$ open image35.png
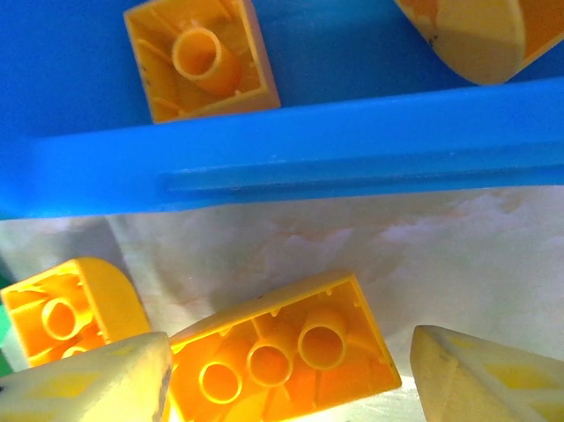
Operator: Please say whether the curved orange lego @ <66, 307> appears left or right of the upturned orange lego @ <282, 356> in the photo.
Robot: left
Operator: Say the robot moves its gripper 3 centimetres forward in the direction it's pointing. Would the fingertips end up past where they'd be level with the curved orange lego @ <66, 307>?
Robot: Yes.
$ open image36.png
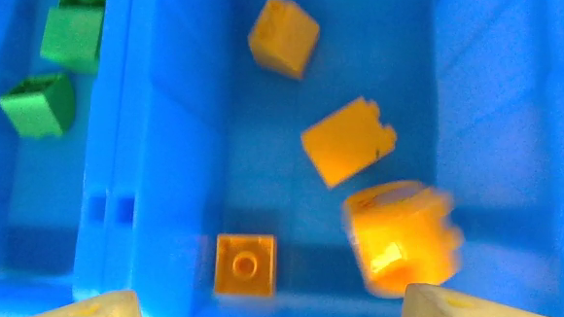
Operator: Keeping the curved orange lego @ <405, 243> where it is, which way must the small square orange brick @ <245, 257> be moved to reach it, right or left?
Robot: right
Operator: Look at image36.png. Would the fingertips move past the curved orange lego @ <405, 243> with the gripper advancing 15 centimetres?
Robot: Yes.
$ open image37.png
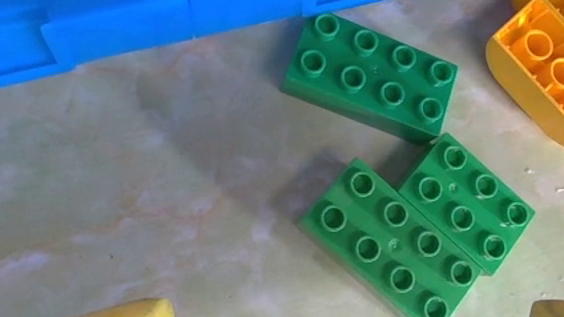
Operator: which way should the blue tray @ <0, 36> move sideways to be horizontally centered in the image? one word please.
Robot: right
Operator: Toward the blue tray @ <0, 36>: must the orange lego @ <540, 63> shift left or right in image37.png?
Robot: left
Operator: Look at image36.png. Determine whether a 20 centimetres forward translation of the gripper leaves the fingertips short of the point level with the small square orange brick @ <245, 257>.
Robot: No.
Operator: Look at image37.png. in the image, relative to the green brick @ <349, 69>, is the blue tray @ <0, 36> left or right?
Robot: left
